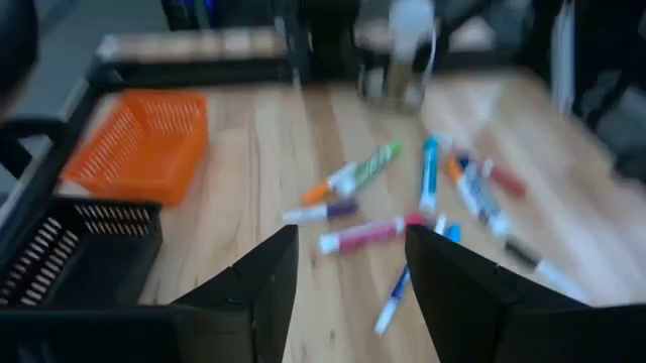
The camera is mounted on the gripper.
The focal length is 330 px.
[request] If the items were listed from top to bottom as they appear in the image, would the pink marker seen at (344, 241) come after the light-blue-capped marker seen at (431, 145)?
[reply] yes
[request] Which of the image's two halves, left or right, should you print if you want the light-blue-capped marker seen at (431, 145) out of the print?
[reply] left
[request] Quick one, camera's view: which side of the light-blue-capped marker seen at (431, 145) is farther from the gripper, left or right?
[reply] right
